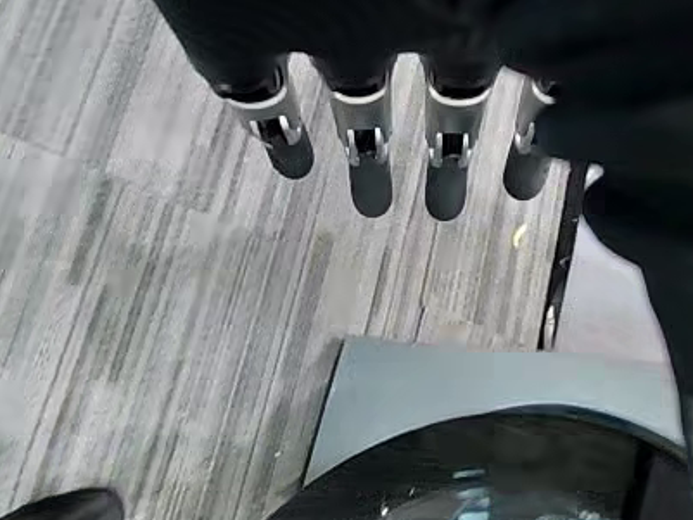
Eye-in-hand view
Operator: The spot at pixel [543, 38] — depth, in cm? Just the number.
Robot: 6.2
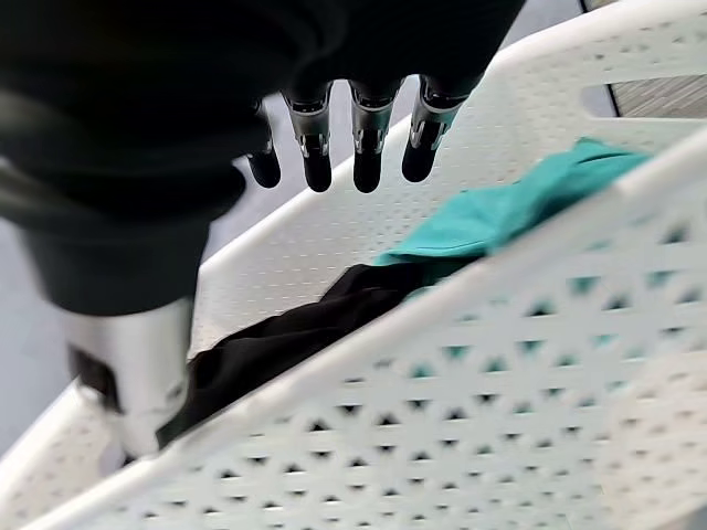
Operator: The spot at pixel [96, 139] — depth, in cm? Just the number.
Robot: 4.7
